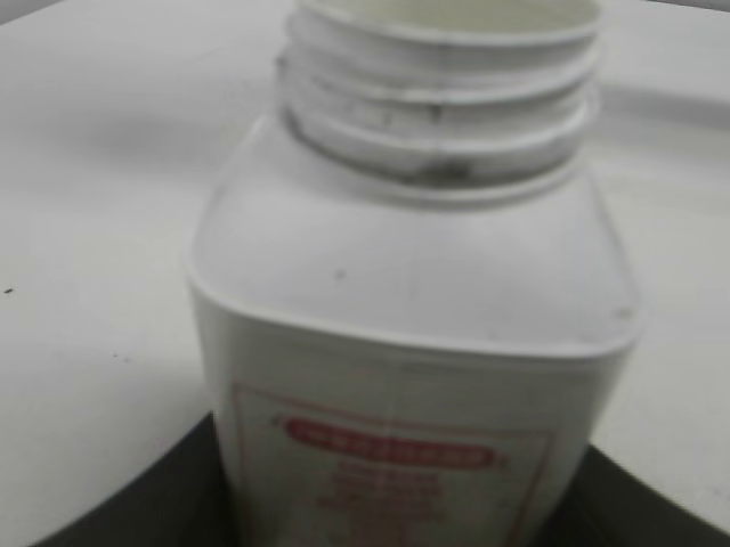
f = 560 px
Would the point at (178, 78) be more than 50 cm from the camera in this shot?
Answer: no
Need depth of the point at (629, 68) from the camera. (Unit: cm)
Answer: The camera is 42.3 cm from the point at (629, 68).
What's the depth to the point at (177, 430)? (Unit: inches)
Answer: The depth is 6.2 in.
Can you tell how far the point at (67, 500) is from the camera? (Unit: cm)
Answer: It's roughly 13.9 cm from the lens.
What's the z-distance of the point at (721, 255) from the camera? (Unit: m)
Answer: Around 0.239 m.
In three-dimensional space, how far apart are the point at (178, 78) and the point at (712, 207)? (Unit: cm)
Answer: approx 30.9 cm
